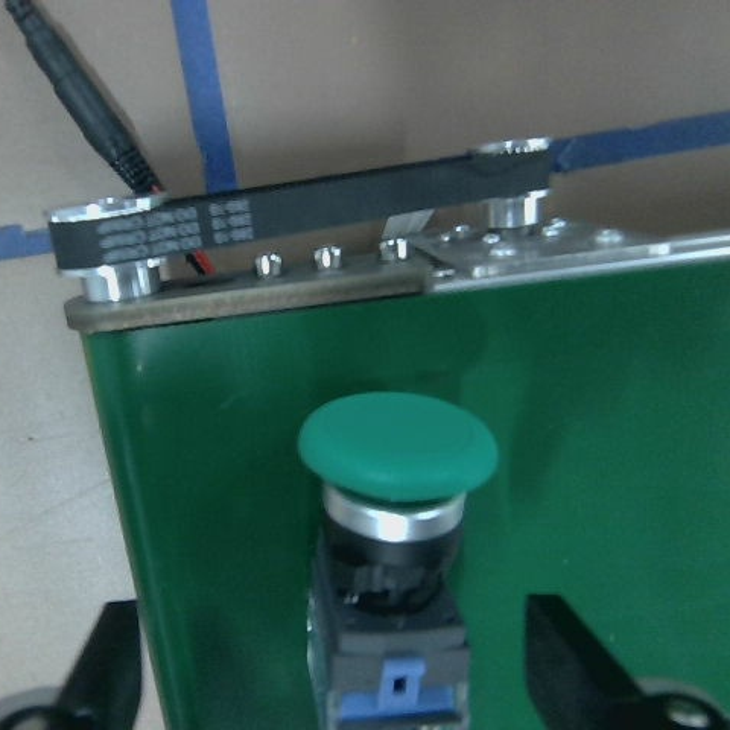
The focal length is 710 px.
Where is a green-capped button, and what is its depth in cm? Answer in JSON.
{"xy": [385, 447], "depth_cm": 14.6}
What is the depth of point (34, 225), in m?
0.216
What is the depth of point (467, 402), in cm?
16.4
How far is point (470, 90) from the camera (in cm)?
21.0
